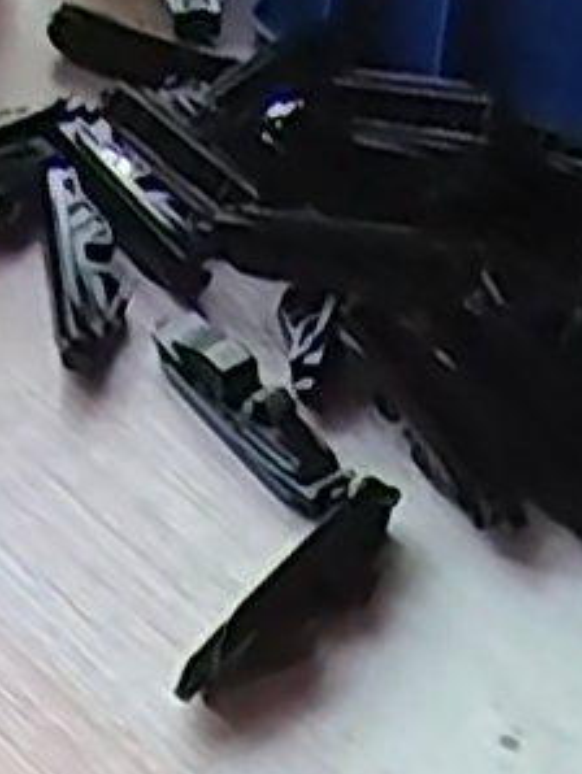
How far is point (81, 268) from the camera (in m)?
0.48
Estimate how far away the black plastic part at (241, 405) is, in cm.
45.0
